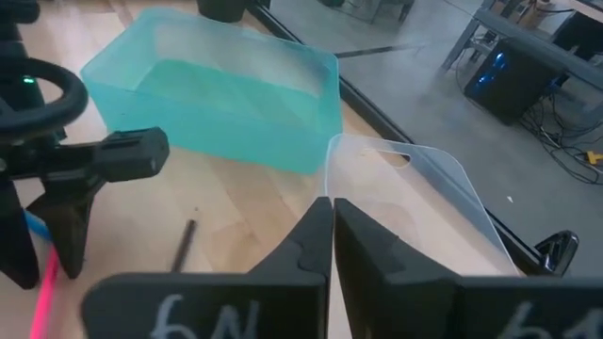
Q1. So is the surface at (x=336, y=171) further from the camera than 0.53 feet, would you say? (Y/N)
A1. Y.

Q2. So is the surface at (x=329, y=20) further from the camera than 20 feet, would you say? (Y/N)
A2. N.

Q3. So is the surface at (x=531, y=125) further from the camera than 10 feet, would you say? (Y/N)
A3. N.

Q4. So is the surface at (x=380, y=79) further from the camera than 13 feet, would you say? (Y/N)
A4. N.

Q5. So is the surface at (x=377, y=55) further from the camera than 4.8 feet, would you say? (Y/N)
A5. Y.

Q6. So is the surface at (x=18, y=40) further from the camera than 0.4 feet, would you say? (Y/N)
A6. Y.

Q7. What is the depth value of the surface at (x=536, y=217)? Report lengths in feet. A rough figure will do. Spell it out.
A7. Five feet.

